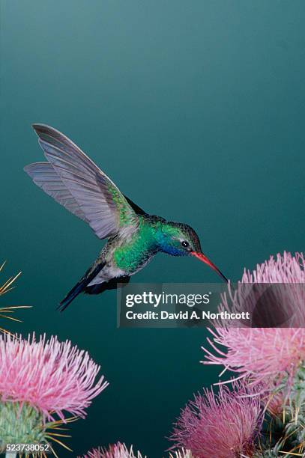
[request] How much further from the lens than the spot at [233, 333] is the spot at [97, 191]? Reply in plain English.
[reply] About 0.109 metres.
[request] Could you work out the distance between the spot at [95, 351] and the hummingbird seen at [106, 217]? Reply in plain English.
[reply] Around 0.125 metres.
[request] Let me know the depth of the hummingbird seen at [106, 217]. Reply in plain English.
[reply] The camera is 0.349 metres from the hummingbird seen at [106, 217].
